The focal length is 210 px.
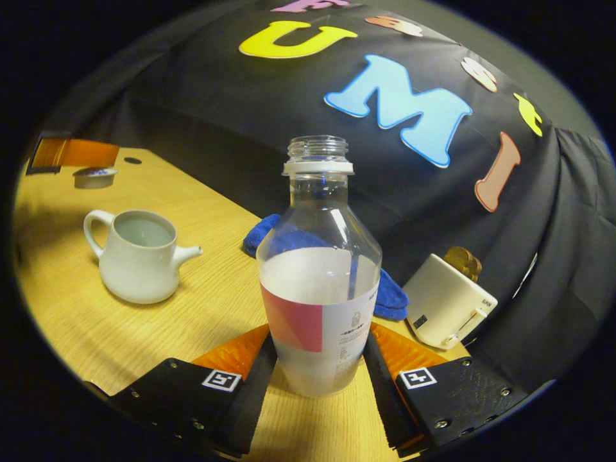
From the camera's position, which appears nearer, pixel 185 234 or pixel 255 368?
pixel 255 368

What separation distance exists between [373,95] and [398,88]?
0.286ft

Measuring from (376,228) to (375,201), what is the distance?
0.247 feet

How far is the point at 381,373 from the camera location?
73mm

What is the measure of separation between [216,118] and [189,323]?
57.3 cm

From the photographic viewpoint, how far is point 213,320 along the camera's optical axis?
6.91 inches

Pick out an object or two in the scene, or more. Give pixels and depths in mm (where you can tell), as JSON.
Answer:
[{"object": "white toaster", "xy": [444, 301], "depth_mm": 294}, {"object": "clear plastic water bottle", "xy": [317, 282]}, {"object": "lidless teapot", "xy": [137, 255]}]

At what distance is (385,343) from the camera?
9.8cm

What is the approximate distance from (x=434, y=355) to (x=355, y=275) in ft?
0.240

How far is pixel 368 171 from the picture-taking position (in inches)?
18.11

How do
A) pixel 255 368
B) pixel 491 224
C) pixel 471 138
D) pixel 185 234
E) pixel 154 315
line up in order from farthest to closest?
pixel 491 224, pixel 471 138, pixel 185 234, pixel 154 315, pixel 255 368

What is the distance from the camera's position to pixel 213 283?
231 millimetres

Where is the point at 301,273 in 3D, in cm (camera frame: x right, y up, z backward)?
(-0.3, -1.8, -7.7)

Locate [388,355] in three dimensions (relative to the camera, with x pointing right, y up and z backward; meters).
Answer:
(0.042, -0.076, -0.085)

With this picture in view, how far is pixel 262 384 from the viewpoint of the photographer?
77 millimetres

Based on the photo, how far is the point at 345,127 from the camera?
43.5cm

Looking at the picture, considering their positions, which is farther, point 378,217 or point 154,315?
point 378,217

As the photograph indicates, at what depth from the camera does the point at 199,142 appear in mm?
478
